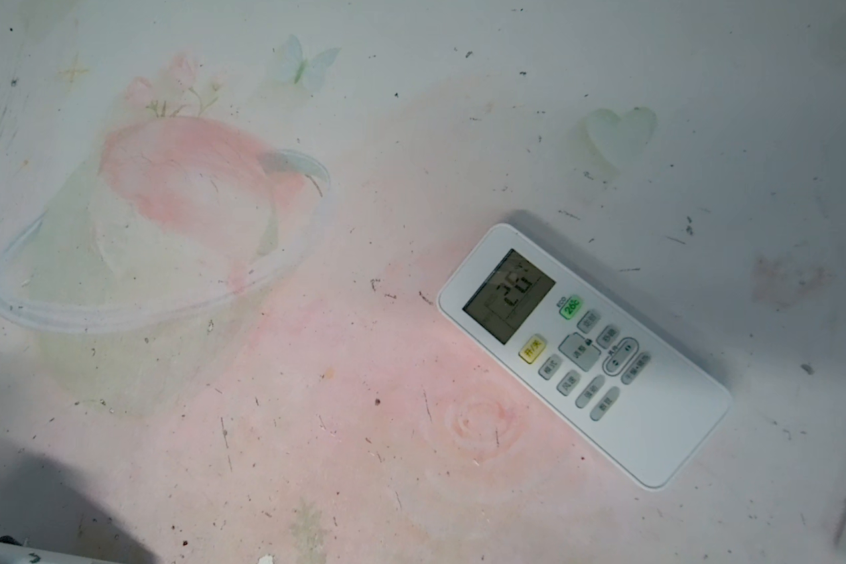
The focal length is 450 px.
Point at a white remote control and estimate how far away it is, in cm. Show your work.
Location: (634, 396)
Opposite edges: (543, 399), (619, 307)
Size in the image = √((619 - 543)² + (399 - 307)²) = 119 px
True size ≈ 5.3 cm
Depth = focal length · true size / size in the image = 450 · 5.3 / 119 = 20.0 cm
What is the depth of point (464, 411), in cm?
23.7
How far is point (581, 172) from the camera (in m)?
0.24
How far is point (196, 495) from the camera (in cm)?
26.9
